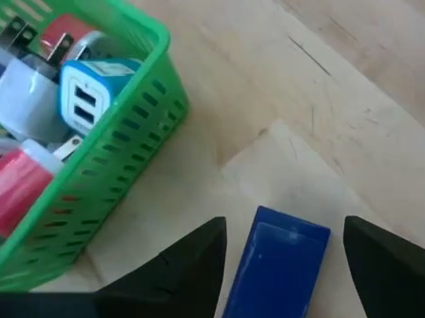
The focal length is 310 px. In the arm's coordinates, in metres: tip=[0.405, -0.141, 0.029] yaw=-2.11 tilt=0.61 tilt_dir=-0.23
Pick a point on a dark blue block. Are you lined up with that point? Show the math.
Dark blue block: pixel (276, 275)
Going straight down, the gripper lands at: (295, 230)
Error right in the image ≈ -0.008 m
Error up in the image ≈ -0.019 m
Image right, in the arm's axes = (cos(yaw), sin(yaw)) = (cos(-2.11), sin(-2.11)) = (-0.513, -0.858)
Image up, in the arm's axes = (-sin(yaw), cos(yaw)) = (0.858, -0.513)
Move = error right × image right + error up × image up = -0.008 × (-0.513, -0.858) + (-0.019) × (0.858, -0.513) = (-0.012, 0.017) m
Target = tip + move = (0.405, -0.141) + (-0.012, 0.017) = (0.393, -0.124) m
Distance to move = √((-0.012)² + 0.017²) = 0.021 m
Lined up (within 0.02 m)? 0.021 ≥ 0.02, so no
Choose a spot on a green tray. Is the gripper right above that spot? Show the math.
Green tray: pixel (115, 142)
Going straight down, the gripper lands at: (295, 230)
Error right in the image ≈ -0.075 m
Error up in the image ≈ 0.038 m
Image right, in the arm's axes = (cos(yaw), sin(yaw)) = (cos(-2.11), sin(-2.11)) = (-0.513, -0.858)
Image up, in the arm's axes = (-sin(yaw), cos(yaw)) = (0.858, -0.513)
Move = error right × image right + error up × image up = -0.075 × (-0.513, -0.858) + 0.038 × (0.858, -0.513) = (0.071, 0.045) m
Target = tip + move = (0.405, -0.141) + (0.071, 0.045) = (0.476, -0.096) m
Distance to move = √(0.071² + 0.045²) = 0.084 m
Lined up (within 0.02 m)? 0.084 ≥ 0.02, so no
